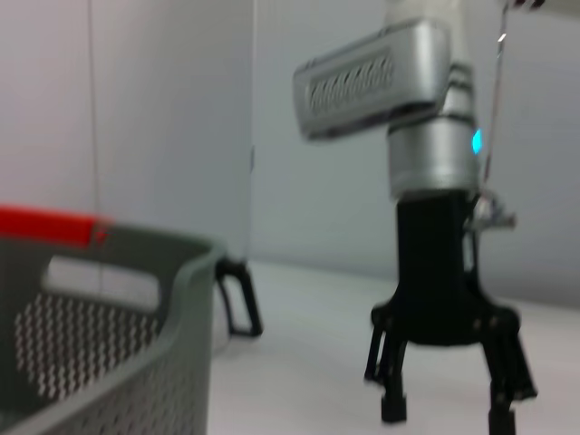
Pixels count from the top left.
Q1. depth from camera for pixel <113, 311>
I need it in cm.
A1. 42.9 cm

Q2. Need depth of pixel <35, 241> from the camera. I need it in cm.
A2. 43.7 cm

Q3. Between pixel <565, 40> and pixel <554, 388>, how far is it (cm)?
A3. 51.3 cm

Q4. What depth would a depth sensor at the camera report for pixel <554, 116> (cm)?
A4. 83.9 cm

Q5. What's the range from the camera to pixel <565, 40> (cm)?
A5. 81.6 cm

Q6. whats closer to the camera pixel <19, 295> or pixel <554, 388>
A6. Pixel <19, 295>

